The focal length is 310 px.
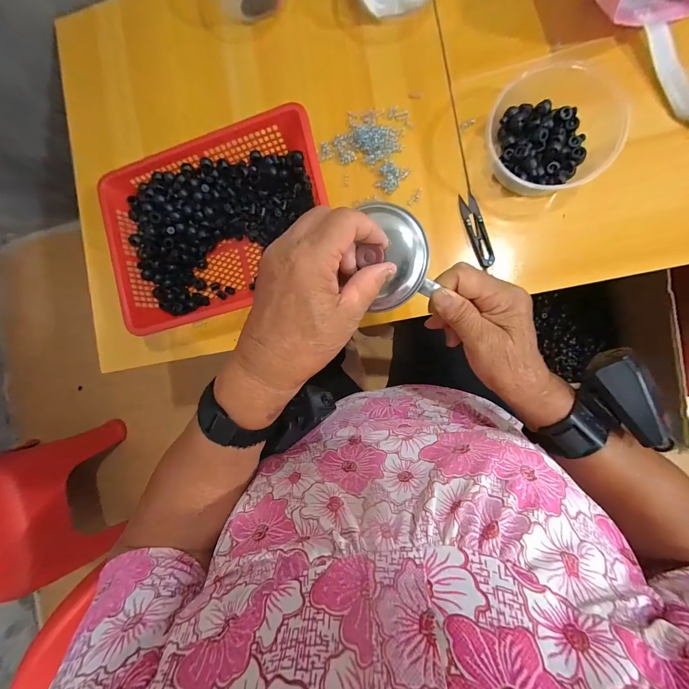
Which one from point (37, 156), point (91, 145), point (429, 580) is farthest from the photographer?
point (37, 156)

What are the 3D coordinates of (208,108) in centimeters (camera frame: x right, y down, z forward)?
(-21.2, -36.7, 48.7)

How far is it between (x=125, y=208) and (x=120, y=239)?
4.8cm

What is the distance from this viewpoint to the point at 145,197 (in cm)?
42.5

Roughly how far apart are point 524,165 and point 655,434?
1.064 feet

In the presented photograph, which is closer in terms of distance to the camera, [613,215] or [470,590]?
[470,590]

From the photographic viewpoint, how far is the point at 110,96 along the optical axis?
48.8 cm

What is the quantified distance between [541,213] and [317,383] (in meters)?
0.52

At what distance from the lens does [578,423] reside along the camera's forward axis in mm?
240

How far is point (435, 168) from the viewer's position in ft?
1.37

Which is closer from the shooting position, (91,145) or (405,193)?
(405,193)

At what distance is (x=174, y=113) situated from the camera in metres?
0.49

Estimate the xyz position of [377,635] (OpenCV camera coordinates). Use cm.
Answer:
(1.6, 13.8, 14.9)

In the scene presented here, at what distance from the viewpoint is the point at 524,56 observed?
401 mm

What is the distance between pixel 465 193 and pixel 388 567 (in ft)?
1.39

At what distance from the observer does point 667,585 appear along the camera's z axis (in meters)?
0.21

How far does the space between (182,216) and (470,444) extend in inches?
17.73

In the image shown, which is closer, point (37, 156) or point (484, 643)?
point (484, 643)

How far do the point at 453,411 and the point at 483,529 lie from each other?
6.61 inches

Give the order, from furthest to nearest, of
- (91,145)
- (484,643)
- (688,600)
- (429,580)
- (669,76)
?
(91,145), (669,76), (688,600), (429,580), (484,643)

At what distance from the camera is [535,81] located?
0.38m

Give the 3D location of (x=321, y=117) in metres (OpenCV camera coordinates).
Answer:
(-0.033, -0.328, 0.450)

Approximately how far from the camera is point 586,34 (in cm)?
41.1
